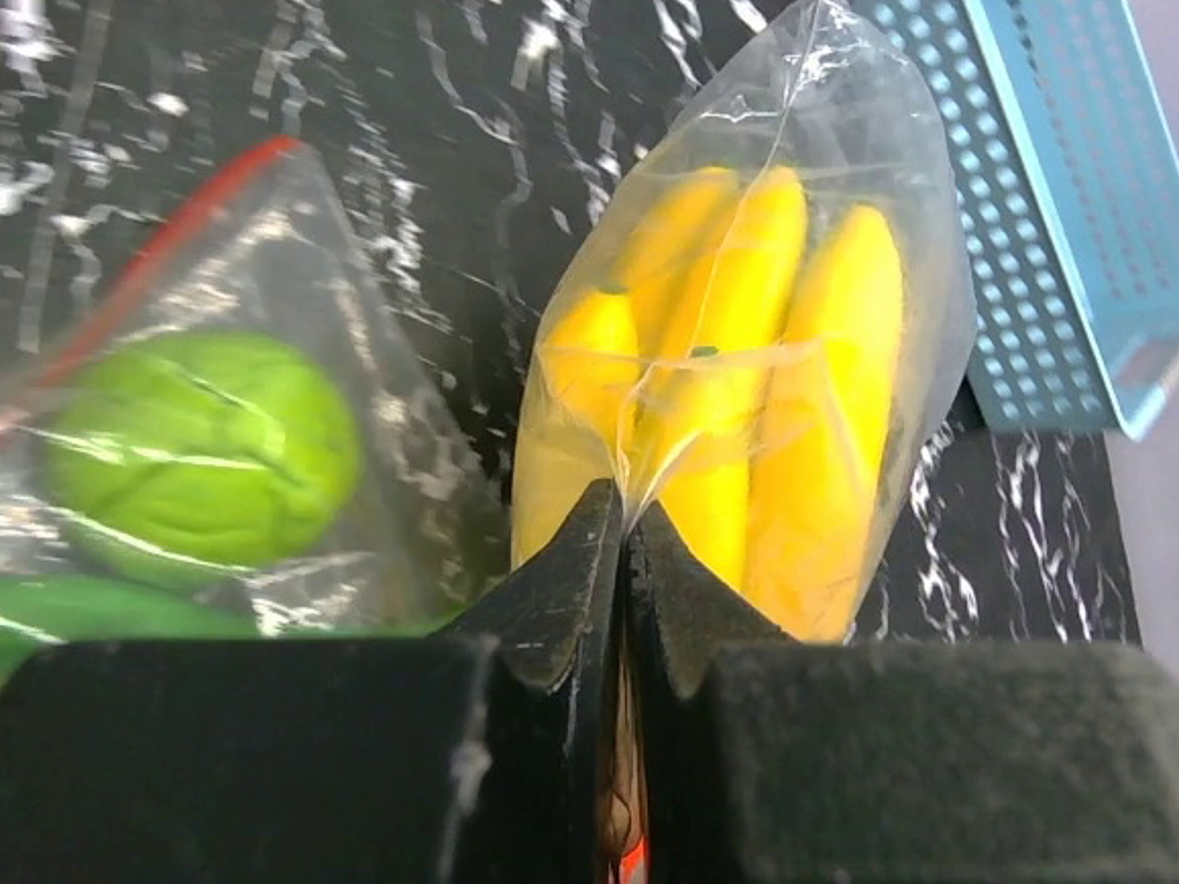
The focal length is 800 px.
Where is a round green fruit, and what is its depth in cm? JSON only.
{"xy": [206, 455], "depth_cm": 17.7}
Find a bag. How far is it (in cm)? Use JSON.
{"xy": [791, 434], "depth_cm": 17.9}
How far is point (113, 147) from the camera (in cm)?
23.5
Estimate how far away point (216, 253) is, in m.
0.249
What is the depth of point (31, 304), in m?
0.219
